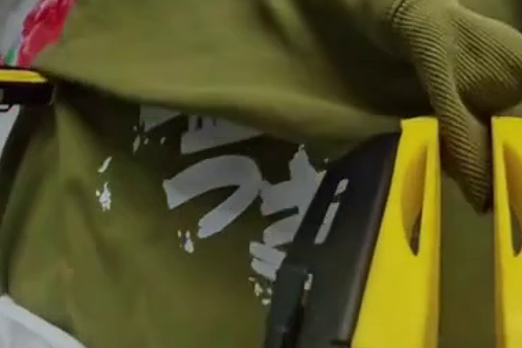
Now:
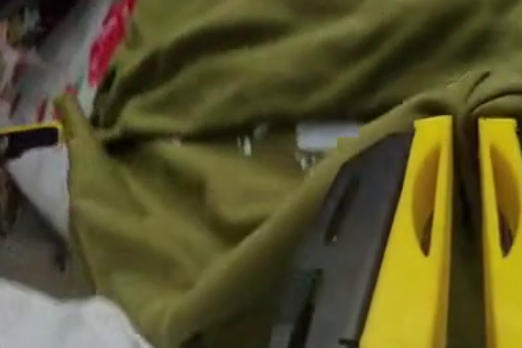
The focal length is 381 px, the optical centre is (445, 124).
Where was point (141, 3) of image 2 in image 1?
out of view
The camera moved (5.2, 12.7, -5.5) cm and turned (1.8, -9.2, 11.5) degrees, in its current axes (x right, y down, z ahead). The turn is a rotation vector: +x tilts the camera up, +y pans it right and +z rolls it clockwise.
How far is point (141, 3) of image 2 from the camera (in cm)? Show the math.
Same point in image 1: out of view, so can't triangulate
Depth by eye ~ 45.8 cm
